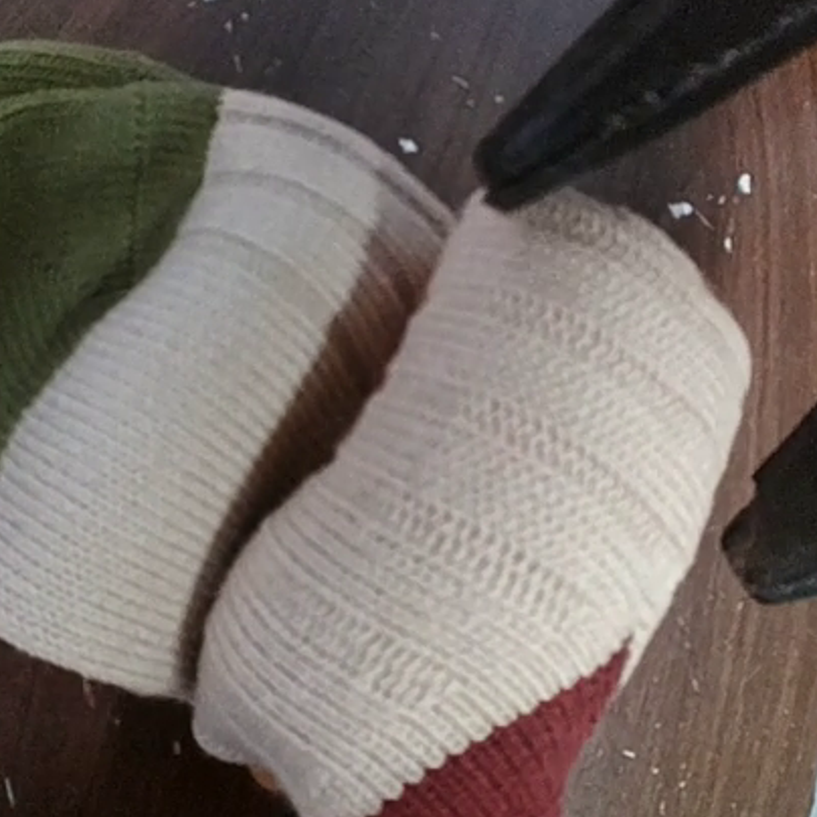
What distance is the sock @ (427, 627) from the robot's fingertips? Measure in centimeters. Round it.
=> 5 cm
